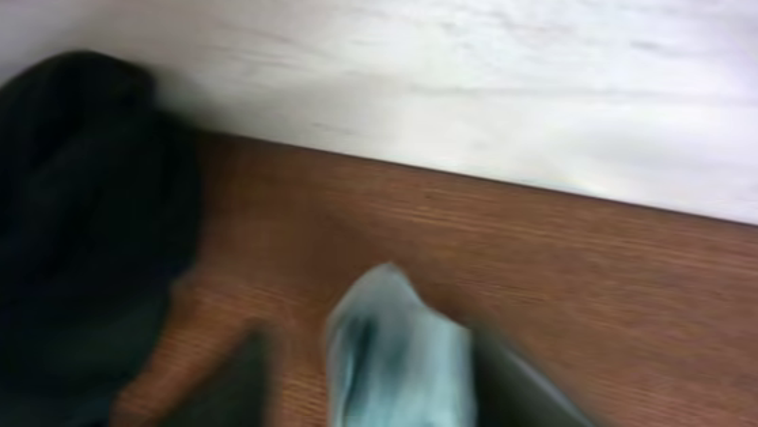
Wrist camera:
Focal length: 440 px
* **fingertips → the black garment at (68, 181):** 170 millimetres
